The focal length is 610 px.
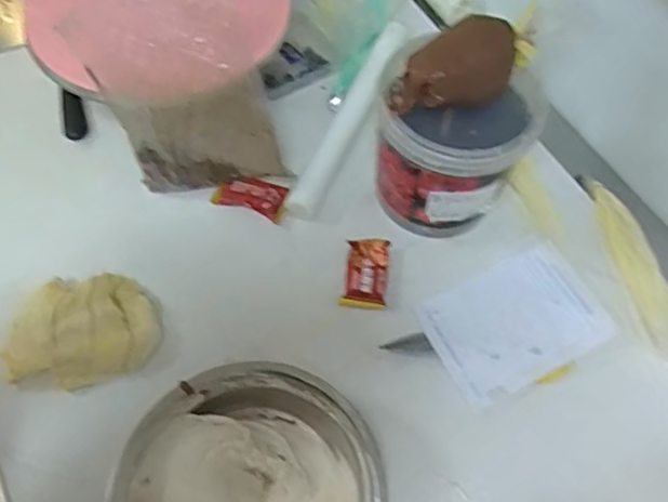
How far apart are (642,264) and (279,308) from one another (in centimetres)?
42.3

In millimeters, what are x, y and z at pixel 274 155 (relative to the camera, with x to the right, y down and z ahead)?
(-67, -107, 675)

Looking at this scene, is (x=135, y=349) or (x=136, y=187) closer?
(x=135, y=349)

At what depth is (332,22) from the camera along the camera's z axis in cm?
90.7

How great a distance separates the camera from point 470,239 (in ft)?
2.381

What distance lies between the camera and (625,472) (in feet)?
1.918

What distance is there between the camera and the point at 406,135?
577mm

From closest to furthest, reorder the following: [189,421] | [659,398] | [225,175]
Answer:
[189,421], [659,398], [225,175]

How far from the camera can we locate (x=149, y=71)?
0.604m

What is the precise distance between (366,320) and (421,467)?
16.4 centimetres

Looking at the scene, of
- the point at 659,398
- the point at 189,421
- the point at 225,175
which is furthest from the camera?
the point at 225,175

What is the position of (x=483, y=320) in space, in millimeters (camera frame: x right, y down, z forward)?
(164, 76, 663)

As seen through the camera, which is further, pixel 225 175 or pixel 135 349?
pixel 225 175

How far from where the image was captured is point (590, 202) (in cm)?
75.6

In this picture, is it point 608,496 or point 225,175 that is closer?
point 608,496

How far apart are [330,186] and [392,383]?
0.813 ft

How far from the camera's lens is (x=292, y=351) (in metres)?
0.662

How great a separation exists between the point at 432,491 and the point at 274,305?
257 millimetres

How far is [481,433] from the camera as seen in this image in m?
0.612

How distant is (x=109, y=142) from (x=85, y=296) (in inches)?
9.45

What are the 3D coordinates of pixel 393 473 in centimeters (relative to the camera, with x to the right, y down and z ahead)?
(5.9, 21.9, 59.6)

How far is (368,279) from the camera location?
67.7 cm
